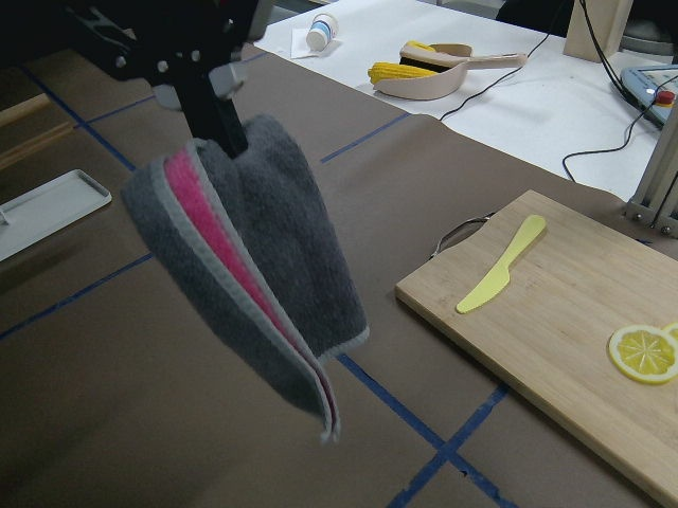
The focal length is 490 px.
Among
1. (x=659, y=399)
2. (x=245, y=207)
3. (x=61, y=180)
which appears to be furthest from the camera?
(x=61, y=180)

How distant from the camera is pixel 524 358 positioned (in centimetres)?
43.9

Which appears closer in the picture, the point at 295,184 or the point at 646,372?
the point at 295,184

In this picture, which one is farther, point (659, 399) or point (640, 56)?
point (640, 56)

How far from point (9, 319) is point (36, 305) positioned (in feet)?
0.10

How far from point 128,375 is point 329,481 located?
22.2cm

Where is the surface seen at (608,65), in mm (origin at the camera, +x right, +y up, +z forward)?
(582, 407, 1060)

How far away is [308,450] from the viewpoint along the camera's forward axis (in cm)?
40.7

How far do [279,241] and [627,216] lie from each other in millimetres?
493

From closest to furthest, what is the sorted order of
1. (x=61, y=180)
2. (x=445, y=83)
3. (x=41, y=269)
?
(x=41, y=269) → (x=61, y=180) → (x=445, y=83)

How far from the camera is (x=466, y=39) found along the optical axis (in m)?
1.27

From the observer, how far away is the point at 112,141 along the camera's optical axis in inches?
31.62

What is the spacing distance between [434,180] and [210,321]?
1.580 ft

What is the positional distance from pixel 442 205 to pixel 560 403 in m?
0.29

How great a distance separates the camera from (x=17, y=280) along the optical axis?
578mm

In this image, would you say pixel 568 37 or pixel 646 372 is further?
pixel 568 37

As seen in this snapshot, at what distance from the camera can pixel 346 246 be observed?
1.917 ft

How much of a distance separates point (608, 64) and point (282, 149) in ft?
3.51

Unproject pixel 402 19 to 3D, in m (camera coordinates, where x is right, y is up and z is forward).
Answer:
(0.177, 0.669, 1.406)

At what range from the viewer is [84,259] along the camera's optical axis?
0.60 m

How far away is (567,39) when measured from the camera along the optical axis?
3.783ft

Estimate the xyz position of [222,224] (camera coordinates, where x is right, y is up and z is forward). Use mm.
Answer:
(-57, 13, 237)

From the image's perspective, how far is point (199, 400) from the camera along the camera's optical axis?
1.469 feet
